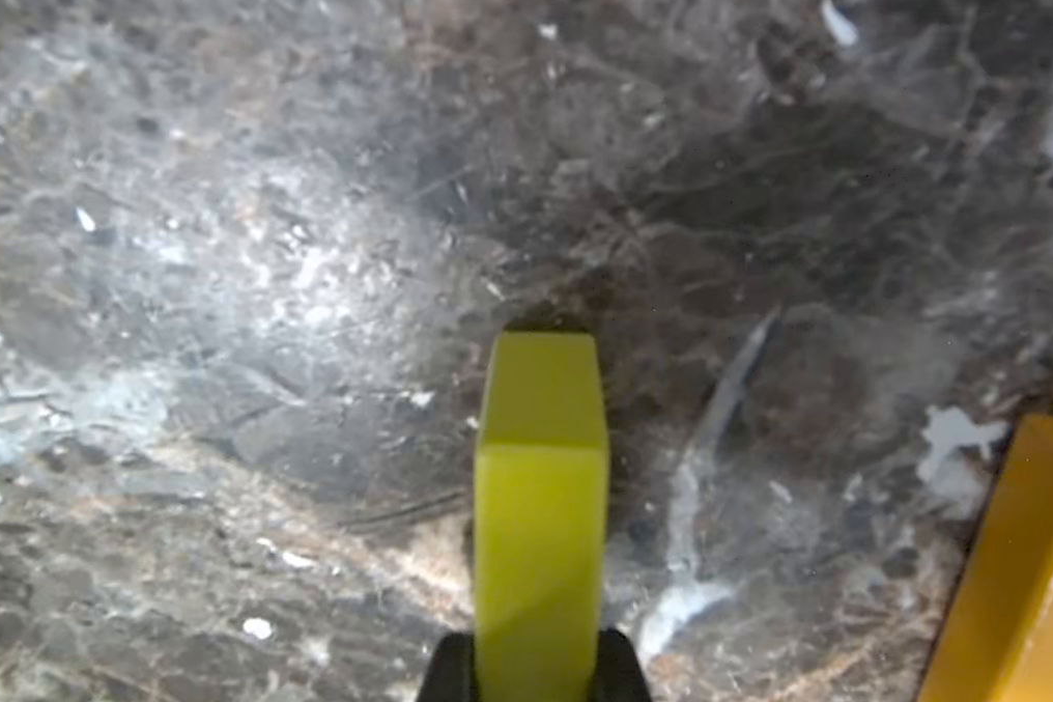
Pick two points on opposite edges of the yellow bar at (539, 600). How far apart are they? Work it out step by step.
Real span ≈ 1.3 cm
Edges: (475, 600), (600, 600)
Apparent span = 600 - 475 = 125 px
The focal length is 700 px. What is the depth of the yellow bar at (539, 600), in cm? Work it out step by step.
Distance = focal length × real span / apparent span = 700 × 1.3 / 125 = 7.3 cm
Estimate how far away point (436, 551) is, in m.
0.11
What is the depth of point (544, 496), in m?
0.07
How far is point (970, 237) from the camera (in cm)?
9.2
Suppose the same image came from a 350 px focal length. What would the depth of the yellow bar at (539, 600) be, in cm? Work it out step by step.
Distance = focal length × real span / apparent span = 350 × 1.3 / 125 = 3.6 cm
